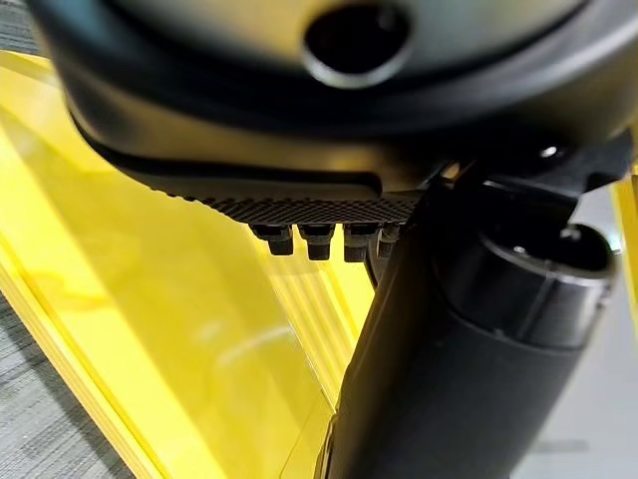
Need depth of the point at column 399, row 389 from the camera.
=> 6.3 centimeters
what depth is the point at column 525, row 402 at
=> 5.7 centimeters
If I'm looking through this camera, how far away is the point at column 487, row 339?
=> 5.2 centimeters
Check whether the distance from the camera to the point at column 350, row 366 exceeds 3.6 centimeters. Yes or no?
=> Yes
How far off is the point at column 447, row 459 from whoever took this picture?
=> 6.6 centimeters
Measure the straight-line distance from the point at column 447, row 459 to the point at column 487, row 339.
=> 3.3 centimeters
